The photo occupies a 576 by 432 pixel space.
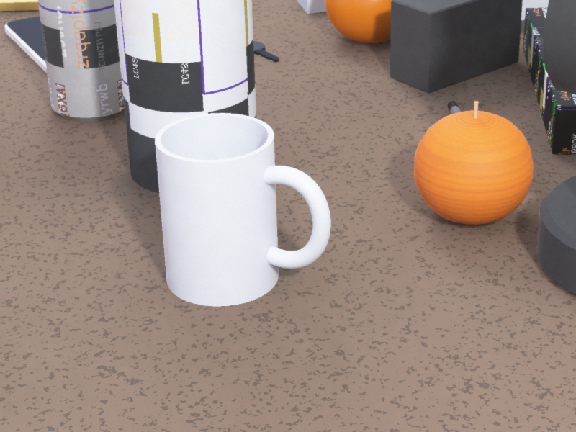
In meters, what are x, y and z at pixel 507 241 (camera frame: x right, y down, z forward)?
(0.133, 0.015, 0.756)

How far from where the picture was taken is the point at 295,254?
0.693 m

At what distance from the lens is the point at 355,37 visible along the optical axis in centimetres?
104.6

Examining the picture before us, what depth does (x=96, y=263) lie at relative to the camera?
745 millimetres

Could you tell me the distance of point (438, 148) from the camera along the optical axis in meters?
0.746

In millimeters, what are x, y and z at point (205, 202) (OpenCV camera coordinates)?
(-44, -7, 669)

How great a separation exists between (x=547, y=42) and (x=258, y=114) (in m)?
0.320

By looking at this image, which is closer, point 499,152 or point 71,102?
point 499,152

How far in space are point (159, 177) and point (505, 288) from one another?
20.5 cm

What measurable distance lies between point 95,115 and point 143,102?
0.136m

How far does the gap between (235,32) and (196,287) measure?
179 millimetres

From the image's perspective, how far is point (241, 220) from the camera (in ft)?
2.222

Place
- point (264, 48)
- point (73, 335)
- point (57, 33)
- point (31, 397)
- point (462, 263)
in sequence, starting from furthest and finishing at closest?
point (264, 48)
point (57, 33)
point (462, 263)
point (73, 335)
point (31, 397)

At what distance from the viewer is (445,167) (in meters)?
0.741

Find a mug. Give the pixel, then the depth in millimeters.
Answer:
(227,209), 671 millimeters

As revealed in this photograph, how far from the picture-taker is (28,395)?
0.629 metres

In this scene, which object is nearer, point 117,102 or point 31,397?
point 31,397

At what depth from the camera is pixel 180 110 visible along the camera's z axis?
0.791 metres
